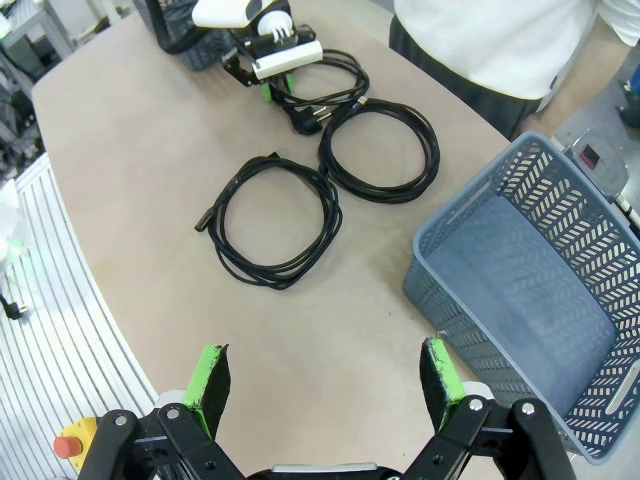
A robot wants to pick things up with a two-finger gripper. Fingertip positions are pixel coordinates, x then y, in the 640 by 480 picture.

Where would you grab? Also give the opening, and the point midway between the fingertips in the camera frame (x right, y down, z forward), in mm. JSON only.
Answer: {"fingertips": [[308, 239], [335, 256]], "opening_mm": 39, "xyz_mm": [1, 0, 430]}

